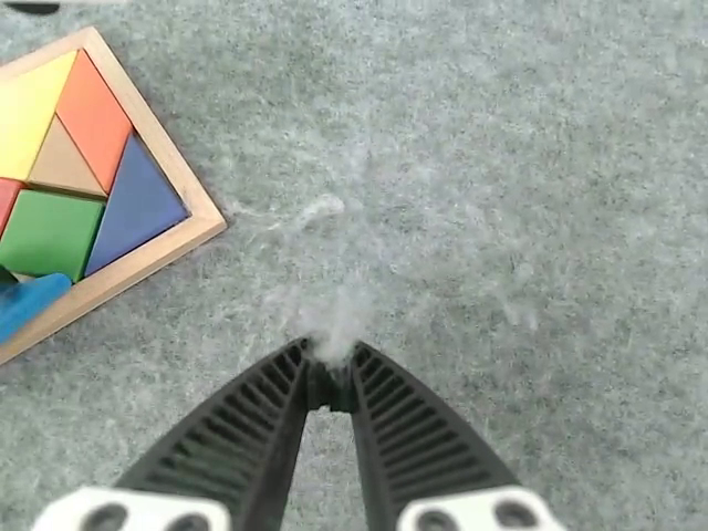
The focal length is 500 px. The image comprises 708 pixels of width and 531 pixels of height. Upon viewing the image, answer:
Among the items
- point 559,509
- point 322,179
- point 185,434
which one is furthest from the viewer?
point 322,179

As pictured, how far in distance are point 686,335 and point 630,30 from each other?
0.553 feet

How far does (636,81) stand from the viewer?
0.266m

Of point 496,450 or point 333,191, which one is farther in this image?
point 333,191

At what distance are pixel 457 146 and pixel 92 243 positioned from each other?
173mm

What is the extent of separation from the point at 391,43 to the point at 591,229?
0.455 feet

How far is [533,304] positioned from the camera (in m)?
0.227

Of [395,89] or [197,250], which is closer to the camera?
[197,250]

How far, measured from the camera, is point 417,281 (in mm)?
227

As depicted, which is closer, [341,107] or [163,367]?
[163,367]

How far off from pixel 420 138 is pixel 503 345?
0.352ft

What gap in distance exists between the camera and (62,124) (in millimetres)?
226

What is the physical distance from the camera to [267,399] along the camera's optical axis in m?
0.107

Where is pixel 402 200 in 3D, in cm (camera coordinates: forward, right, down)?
(23.7, 1.8, -3.1)

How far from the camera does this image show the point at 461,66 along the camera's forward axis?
261 mm

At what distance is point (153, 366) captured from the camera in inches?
8.22

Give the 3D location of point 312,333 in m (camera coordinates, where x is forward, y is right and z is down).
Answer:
(0.217, -0.023, 0.029)

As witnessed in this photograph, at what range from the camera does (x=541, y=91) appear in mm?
260

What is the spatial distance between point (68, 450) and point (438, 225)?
182mm

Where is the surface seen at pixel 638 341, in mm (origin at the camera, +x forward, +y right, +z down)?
(226, 123, 34)

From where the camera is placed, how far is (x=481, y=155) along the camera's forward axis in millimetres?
247

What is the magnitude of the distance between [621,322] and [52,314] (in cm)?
24.4

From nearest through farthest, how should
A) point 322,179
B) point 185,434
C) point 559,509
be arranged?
point 185,434 → point 559,509 → point 322,179
